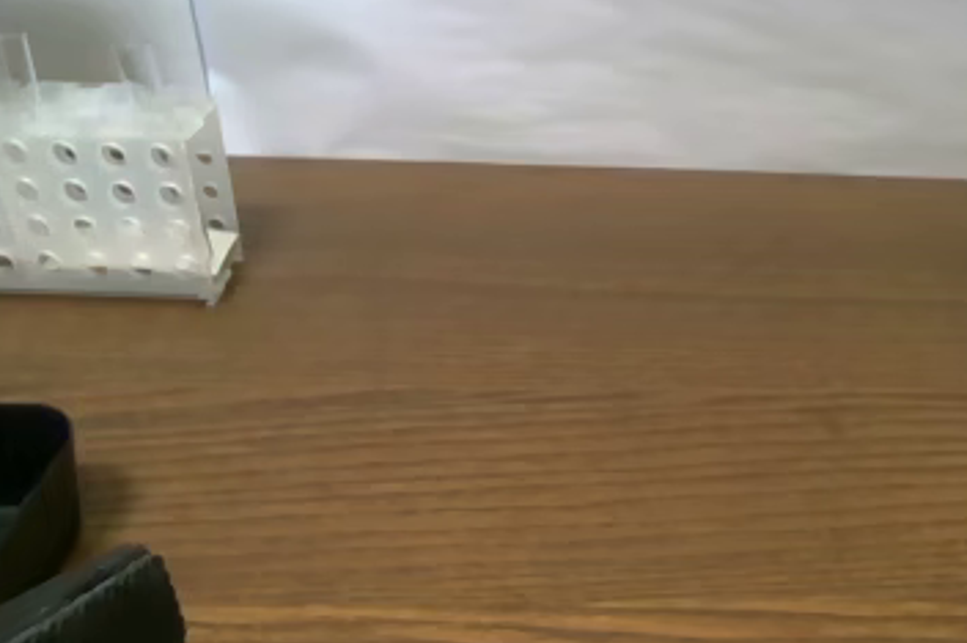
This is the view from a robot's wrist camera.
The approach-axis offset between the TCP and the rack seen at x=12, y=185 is two hundred ninety-two millimetres.
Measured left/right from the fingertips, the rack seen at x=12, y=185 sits two hundred ninety-six millimetres left.
